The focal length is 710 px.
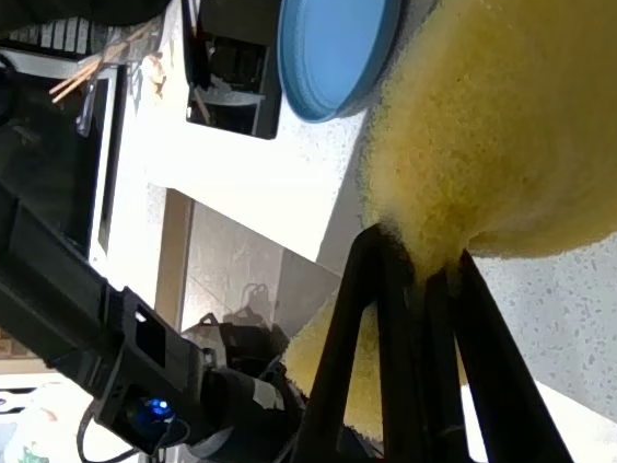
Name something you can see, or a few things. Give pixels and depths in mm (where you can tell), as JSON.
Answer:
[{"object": "sponge", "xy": [526, 111]}, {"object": "plate", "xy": [341, 23], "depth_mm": 691}]

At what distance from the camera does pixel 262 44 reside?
2.922 ft

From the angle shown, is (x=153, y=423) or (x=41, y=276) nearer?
(x=41, y=276)

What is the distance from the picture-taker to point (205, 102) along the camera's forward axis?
976 millimetres

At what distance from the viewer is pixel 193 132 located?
3.335ft

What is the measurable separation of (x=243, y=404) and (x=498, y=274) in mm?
283

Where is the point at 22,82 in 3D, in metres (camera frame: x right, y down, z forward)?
(-0.498, -0.257, 1.266)

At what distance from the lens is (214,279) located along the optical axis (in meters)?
3.330

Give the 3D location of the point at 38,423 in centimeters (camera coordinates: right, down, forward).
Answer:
(-61.1, 43.4, 159.3)

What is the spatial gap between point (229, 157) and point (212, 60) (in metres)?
0.158

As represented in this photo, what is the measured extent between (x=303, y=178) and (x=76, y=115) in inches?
29.77

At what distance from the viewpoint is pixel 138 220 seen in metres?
1.326

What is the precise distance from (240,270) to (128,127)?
178.7 cm

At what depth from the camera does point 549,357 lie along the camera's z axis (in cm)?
40.3

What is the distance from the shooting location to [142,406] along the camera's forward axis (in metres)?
0.559

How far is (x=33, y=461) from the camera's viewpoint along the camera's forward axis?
161.6 centimetres
